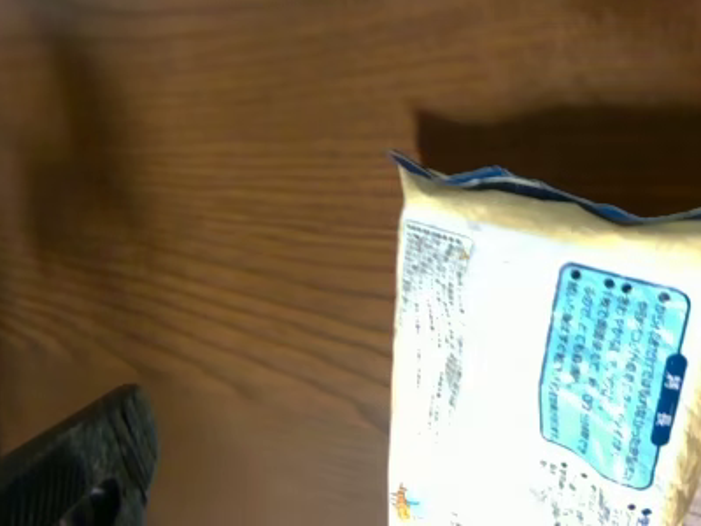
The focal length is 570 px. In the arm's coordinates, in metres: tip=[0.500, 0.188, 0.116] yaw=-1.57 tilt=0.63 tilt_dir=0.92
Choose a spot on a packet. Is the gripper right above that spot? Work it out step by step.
Packet: at (573, 298)
Where the gripper would land: (553, 322)
Gap right in the picture ≈ 0.005 m
Gap up in the picture ≈ 0.008 m
Picture right, in the arm's axes = (cos(yaw), sin(yaw)) = (cos(-1.57), sin(-1.57)) = (0.001, -1.000)
Picture up, in the arm's axes = (-sin(yaw), cos(yaw)) = (1.000, 0.001)
Move = gap right · picture right + gap up · picture up = 0.005 · (0.001, -1.000) + 0.008 · (1.000, 0.001) = (0.008, -0.005) m
Goal = tip + move = (0.500, 0.188) + (0.008, -0.005) = (0.508, 0.183) m
Distance to move = √(0.008² + (-0.005)²) = 0.009 m
Lined up (within 0.02 m)? 0.009 < 0.02, so yes
